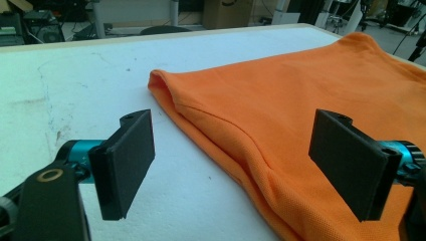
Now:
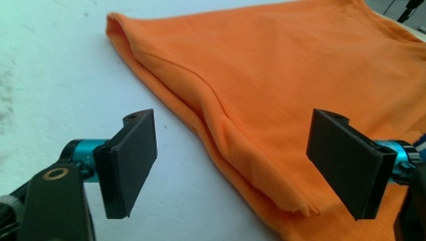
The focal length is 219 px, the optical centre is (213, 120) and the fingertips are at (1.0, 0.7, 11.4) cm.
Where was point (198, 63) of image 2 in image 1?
[234, 113]
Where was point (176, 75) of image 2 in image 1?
[217, 127]
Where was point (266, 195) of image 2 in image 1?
out of view
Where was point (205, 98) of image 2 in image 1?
[248, 149]
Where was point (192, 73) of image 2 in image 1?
[232, 124]
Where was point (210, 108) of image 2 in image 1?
[254, 160]
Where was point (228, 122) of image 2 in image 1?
[273, 173]
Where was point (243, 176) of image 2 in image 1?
[295, 231]
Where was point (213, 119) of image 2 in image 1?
[258, 171]
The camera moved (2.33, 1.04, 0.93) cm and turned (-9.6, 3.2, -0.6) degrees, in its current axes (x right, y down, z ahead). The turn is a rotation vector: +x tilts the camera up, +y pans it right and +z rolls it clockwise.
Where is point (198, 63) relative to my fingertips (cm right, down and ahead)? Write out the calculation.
In image 1: (234, 113)
Lens distortion: small
Corrected for the turn = (234, 113) rotated by (9.6, -3.2, 0.6) degrees = (222, 76)
Shift in x = 222 - 198 = 24 px
Pixels from centre = 222 - 213 = 9 px
Depth = (focal length * move right - pixels from centre * move ahead) / shift = (219 * 2.33 - 9 * 0.93) / 24 = (510.27 - 8.37) / 24 = 501.9 / 24 = 20.9 cm
Right of the camera = (x - centre x) * depth / focal length = (198 - 213) * 20.9 / 219 = -1.4 cm
Down from the camera = (y - centre y) * depth / focal length = (63 - 120) * 20.9 / 219 = -5.4 cm
From the fingertips = (right, down, depth) - fingertips = (-1.4, -5.4, 20.9) - (1.0, 0.7, 11.4) = (-2.4, -6.1, 9.5) cm
Between the fingers? no
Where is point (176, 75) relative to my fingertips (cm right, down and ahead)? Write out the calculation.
In image 1: (217, 127)
Lens distortion: small
Corrected for the turn = (217, 127) rotated by (9.6, -3.2, 0.6) degrees = (205, 90)
Shift in x = 205 - 176 = 29 px
Pixels from centre = 205 - 213 = -8 px
Depth = (focal length * move right - pixels from centre * move ahead) / shift = (219 * 2.33 - (-8) * 0.93) / 29 = (510.27 - (-7.44)) / 29 = 517.71 / 29 = 17.9 cm
Right of the camera = (x - centre x) * depth / focal length = (176 - 213) * 17.9 / 219 = -3.0 cm
Down from the camera = (y - centre y) * depth / focal length = (75 - 120) * 17.9 / 219 = -3.7 cm
From the fingertips = (right, down, depth) - fingertips = (-3.0, -3.7, 17.9) - (1.0, 0.7, 11.4) = (-4.0, -4.4, 6.5) cm
Between the fingers? no
